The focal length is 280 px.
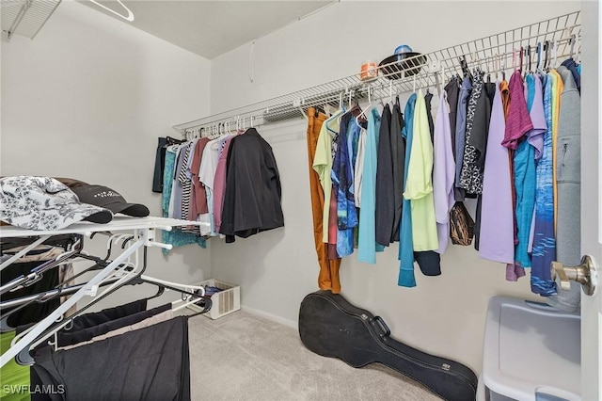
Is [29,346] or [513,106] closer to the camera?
[29,346]

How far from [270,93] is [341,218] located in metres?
1.49

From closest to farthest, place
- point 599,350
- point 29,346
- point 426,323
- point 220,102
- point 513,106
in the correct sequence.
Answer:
point 599,350 < point 29,346 < point 513,106 < point 426,323 < point 220,102

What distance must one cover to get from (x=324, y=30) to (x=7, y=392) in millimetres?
2505

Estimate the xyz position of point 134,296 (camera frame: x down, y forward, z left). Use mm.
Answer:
(818, 2418, 1431)

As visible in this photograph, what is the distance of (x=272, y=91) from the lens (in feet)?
8.04

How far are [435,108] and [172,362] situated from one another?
1690mm

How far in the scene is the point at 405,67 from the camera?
1513mm

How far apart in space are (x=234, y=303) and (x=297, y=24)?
2.49m

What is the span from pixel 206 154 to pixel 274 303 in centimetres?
137

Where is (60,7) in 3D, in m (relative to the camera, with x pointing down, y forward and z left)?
(-1.40, 2.04, 1.74)

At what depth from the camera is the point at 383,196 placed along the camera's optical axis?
133 centimetres

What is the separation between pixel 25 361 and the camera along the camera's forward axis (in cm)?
62

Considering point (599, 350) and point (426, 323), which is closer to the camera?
point (599, 350)

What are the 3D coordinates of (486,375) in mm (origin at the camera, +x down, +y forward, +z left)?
(489, 791, -521)

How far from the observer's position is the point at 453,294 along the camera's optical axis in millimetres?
1659

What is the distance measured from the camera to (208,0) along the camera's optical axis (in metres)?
2.08

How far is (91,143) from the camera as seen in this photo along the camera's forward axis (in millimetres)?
2199

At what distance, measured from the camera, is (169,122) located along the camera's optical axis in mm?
2686

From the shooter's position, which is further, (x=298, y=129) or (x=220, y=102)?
(x=220, y=102)

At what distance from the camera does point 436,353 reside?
1.72 metres

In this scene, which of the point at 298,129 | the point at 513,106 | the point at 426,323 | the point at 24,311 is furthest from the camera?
the point at 298,129

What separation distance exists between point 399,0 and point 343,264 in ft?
5.93
